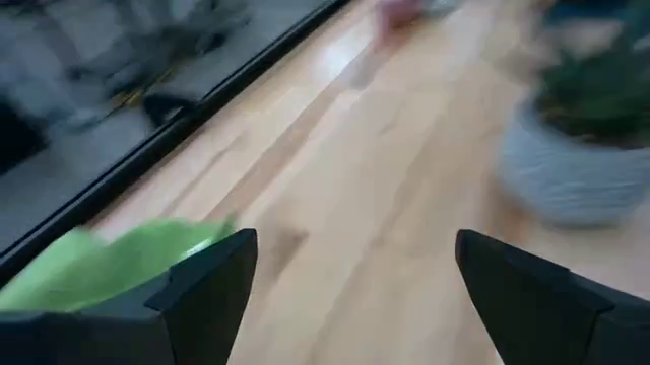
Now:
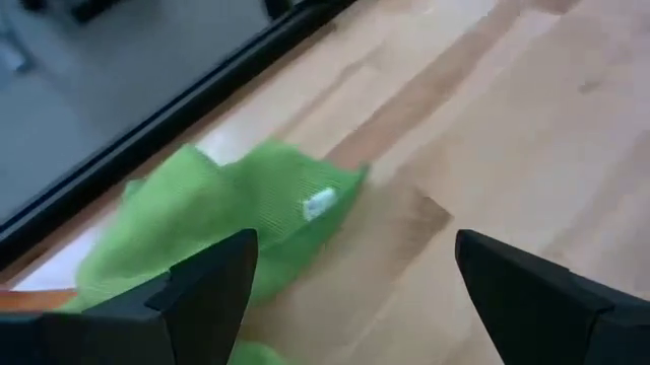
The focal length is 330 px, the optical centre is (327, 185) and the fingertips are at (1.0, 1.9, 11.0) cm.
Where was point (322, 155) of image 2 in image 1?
[201, 218]
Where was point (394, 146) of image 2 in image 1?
[257, 199]
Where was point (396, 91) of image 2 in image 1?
[255, 162]
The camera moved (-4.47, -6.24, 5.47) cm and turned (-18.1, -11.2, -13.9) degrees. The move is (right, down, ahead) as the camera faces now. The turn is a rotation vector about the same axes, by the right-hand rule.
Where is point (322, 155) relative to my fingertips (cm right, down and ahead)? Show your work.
Match in image 1: (201, 218)
Lens distortion: small
Without the rotation = (201, 218) rotated by (18.1, 11.2, 13.9) degrees = (276, 91)
Disparity in y = 91 - 155 = -64 px
Pixels from centre = 91 - 185 = -94 px
Depth = (focal length * move down - pixels from centre * move ahead) / disparity = (330 * (-6.24) - (-94) * 5.47) / (-64) = (-2059.2 - (-514.18)) / (-64) = -1545.02 / (-64) = 24.1 cm
Right of the camera = (x - centre x) * depth / focal length = (322 - 327) * 24.1 / 330 = -0.4 cm
Down from the camera = (y - centre y) * depth / focal length = (155 - 185) * 24.1 / 330 = -2.2 cm
Offset = (right, down, depth) - fingertips = (-0.4, -2.2, 24.1) - (1.0, 1.9, 11.0) = (-1.4, -4.1, 13.1) cm
If I closed now, would that point be between the fingertips? no
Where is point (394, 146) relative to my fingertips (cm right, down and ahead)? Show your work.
Match in image 1: (257, 199)
Lens distortion: small
Without the rotation = (257, 199) rotated by (18.1, 11.2, 13.9) degrees = (332, 84)
Disparity in x = 332 - 394 = -62 px
Pixels from centre = 332 - 327 = 5 px
Depth = (focal length * move right - pixels from centre * move ahead) / disparity = (330 * (-4.47) - 5 * 5.47) / (-62) = (-1475.1 - 27.35) / (-62) = -1502.45 / (-62) = 24.2 cm
Right of the camera = (x - centre x) * depth / focal length = (394 - 327) * 24.2 / 330 = 4.9 cm
Down from the camera = (y - centre y) * depth / focal length = (146 - 185) * 24.2 / 330 = -2.9 cm
Offset = (right, down, depth) - fingertips = (4.9, -2.9, 24.2) - (1.0, 1.9, 11.0) = (3.9, -4.8, 13.2) cm
If I closed now, would that point be between the fingertips? no
